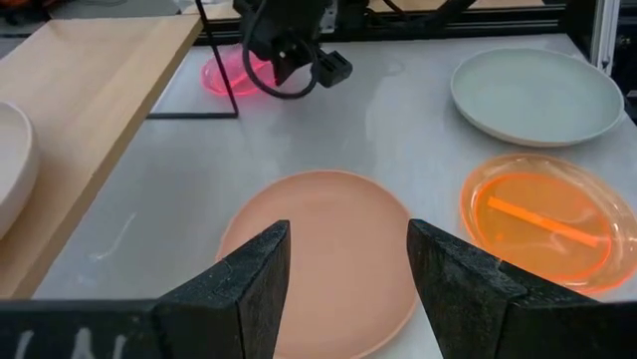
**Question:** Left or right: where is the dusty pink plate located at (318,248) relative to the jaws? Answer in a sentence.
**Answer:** The side of the gripper that the dusty pink plate located at (318,248) is on is the left.

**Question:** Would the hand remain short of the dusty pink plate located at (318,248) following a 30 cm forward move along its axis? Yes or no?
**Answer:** no

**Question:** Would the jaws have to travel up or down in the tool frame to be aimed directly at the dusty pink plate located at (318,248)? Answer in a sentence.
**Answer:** For pointing at the dusty pink plate located at (318,248), the required vertical shift in the gripper frame is down.

